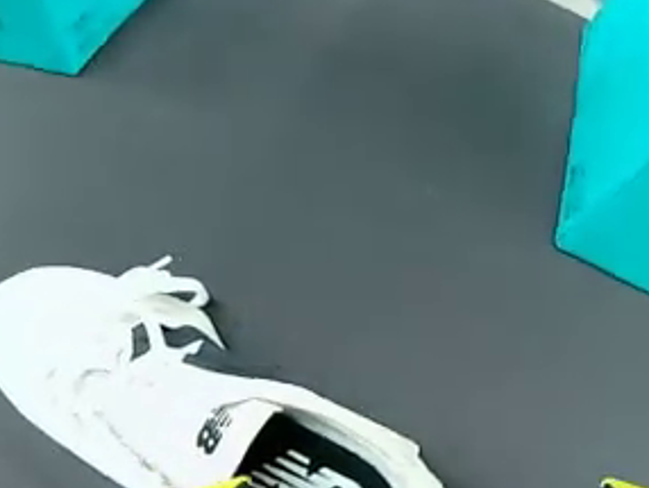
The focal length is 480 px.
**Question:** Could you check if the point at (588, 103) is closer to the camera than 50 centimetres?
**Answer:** yes

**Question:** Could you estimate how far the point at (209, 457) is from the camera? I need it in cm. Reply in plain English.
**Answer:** 16.7 centimetres, roughly.

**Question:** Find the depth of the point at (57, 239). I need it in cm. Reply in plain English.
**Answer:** Somewhere near 30.8 centimetres.

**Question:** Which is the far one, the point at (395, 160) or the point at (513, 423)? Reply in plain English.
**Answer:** It's the point at (395, 160).

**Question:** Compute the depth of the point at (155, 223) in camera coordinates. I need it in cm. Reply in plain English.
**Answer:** 31.6 centimetres.

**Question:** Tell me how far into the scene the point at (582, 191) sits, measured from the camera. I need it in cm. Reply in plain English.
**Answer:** The point at (582, 191) sits about 31.1 centimetres away.

